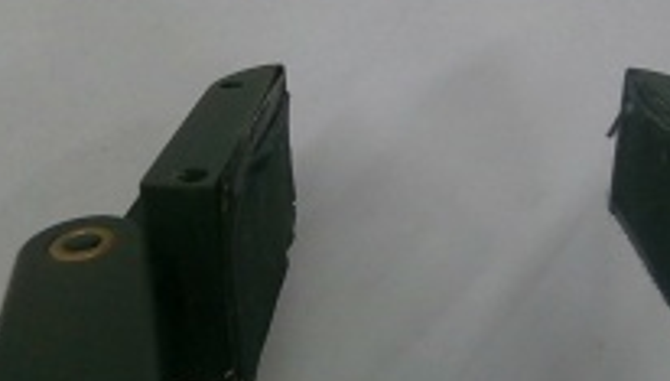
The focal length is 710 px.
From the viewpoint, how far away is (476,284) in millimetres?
122

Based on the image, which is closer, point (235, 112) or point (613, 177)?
point (235, 112)

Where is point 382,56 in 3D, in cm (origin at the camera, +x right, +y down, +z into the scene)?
(0.9, -2.5, 13.2)

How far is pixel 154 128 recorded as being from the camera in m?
0.125

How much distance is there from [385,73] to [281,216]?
44 mm

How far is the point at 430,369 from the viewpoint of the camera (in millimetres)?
118

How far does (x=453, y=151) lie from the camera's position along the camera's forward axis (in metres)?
0.128

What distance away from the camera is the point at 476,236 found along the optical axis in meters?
0.124

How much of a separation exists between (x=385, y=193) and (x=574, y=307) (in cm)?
3.9

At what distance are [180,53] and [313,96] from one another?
0.025m

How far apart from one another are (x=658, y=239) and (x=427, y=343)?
45mm

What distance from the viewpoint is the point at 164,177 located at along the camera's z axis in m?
0.075

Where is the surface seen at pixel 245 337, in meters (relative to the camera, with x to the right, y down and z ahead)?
(-0.010, 0.016, 0.082)

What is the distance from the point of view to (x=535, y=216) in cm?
12.6

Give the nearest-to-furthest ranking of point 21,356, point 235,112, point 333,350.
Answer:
point 21,356 → point 235,112 → point 333,350

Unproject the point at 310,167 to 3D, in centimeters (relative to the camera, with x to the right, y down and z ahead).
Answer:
(-0.4, -0.4, 12.5)

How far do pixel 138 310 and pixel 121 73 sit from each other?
2.82 inches

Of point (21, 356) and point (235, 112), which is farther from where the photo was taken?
point (235, 112)

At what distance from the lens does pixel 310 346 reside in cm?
11.8

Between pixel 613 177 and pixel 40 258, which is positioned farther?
pixel 613 177

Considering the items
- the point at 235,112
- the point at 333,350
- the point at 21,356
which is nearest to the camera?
the point at 21,356

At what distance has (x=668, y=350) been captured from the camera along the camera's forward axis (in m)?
0.122

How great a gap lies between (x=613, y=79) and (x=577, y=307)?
46mm
